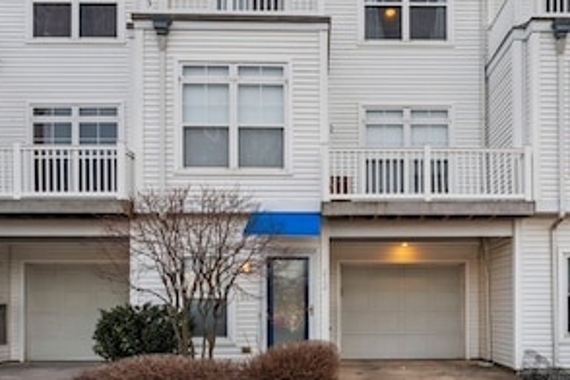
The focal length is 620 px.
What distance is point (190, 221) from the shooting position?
31.7 feet

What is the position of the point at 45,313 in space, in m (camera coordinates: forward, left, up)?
(14.34, 5.33, -2.80)

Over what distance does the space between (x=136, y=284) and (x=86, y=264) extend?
3.01 meters

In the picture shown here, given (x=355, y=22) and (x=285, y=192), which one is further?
(x=355, y=22)

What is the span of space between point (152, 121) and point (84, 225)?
2365mm

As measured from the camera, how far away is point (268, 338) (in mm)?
11806

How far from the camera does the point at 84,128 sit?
1474cm

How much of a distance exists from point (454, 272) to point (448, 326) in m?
1.27

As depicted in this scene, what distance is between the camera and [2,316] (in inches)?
552

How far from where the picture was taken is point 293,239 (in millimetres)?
11970

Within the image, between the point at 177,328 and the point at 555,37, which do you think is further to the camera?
the point at 555,37

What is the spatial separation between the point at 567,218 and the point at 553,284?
1.30 meters

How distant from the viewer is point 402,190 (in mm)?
11531

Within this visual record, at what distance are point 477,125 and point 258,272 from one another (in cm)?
617

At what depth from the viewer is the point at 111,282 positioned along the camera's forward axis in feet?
46.5

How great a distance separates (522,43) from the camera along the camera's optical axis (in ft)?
39.5

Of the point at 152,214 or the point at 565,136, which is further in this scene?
the point at 565,136

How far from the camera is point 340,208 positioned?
11.5 metres

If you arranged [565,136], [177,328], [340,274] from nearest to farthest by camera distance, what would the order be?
[177,328] < [565,136] < [340,274]

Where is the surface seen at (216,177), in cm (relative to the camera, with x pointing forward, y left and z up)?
(1214, 128, 21)

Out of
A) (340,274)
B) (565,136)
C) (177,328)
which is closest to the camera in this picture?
(177,328)

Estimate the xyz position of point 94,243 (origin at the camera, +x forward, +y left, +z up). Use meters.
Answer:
(13.64, 4.01, -1.17)

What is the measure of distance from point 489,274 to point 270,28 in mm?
6920
